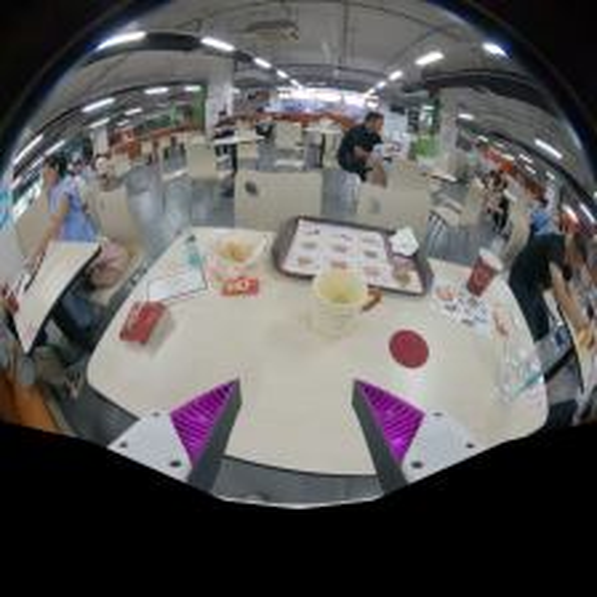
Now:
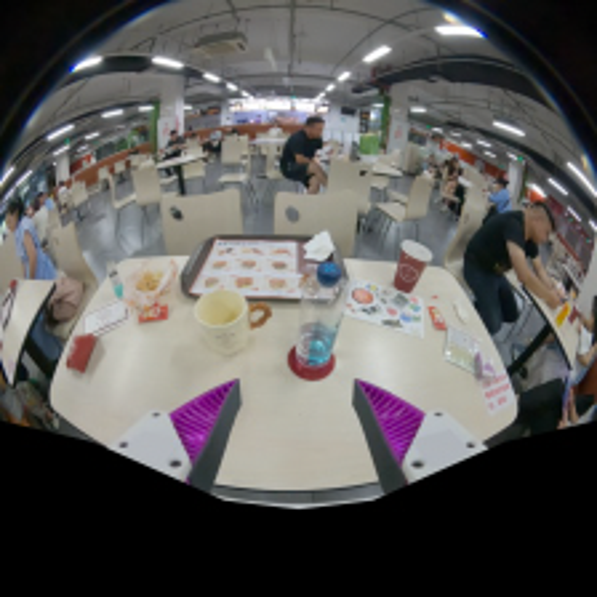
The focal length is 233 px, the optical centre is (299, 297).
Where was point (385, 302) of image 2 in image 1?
[461, 302]
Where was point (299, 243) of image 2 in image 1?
[384, 236]
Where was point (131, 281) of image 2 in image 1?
[215, 249]
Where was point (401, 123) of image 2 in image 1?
[450, 128]
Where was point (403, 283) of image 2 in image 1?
[477, 287]
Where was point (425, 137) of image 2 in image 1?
[470, 144]
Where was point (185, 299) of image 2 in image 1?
[277, 275]
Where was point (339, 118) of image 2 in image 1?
[388, 115]
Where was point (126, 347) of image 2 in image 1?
[207, 320]
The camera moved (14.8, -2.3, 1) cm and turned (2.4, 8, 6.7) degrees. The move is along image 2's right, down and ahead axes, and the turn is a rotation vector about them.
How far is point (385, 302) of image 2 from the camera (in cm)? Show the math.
In image 1: (461, 302)
Lens distortion: too large to triangulate
Depth ~ 57.0 cm
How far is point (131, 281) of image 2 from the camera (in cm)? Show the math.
In image 1: (215, 249)
Lens distortion: too large to triangulate
Depth ~ 49.4 cm
